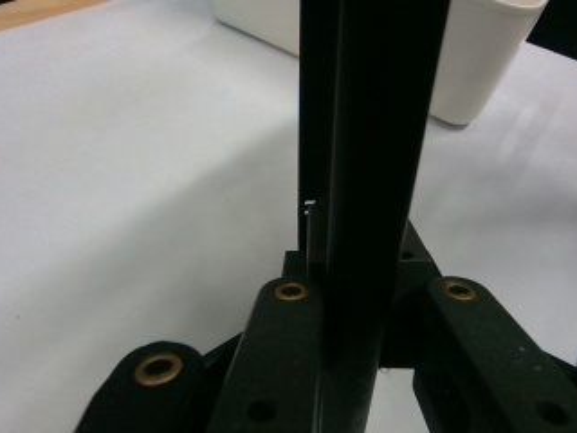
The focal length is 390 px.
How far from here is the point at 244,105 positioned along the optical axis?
0.297 m

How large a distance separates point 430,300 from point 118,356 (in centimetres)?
14.8

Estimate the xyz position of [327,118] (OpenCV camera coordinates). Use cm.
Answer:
(1.3, -3.2, 12.9)

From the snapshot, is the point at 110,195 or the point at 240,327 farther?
the point at 110,195

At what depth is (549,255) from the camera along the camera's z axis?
0.223 metres

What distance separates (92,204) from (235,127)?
106mm

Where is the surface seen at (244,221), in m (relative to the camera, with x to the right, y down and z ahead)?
(-0.025, 0.003, 0.226)

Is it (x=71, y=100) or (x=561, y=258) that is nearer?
(x=561, y=258)

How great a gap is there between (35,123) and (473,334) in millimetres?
295

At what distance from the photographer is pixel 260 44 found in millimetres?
360

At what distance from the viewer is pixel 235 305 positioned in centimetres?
19.1

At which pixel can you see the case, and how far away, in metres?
[375, 163], 0.057 metres

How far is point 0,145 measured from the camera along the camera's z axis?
0.252 meters

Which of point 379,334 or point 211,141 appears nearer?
point 379,334

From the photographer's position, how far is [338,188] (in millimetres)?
62

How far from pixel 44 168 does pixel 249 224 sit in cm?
12.9

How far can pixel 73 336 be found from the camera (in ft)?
0.582

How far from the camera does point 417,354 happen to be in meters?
0.080
